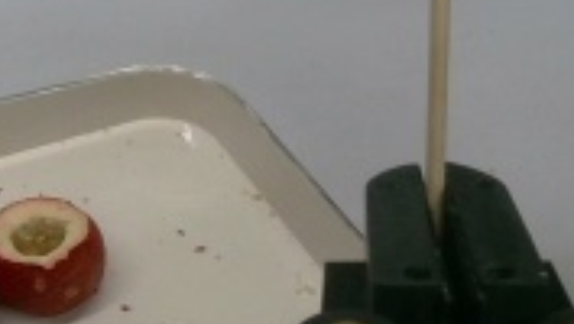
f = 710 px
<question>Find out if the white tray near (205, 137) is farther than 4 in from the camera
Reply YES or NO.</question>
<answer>YES.</answer>
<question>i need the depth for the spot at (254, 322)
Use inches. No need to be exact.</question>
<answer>8</answer>
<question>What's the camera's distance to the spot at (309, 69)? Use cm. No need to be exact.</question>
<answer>30</answer>
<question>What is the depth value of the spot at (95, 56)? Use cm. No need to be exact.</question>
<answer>29</answer>
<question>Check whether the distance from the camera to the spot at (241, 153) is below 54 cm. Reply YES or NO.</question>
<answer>YES.</answer>
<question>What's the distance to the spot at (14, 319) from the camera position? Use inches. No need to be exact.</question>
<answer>8</answer>
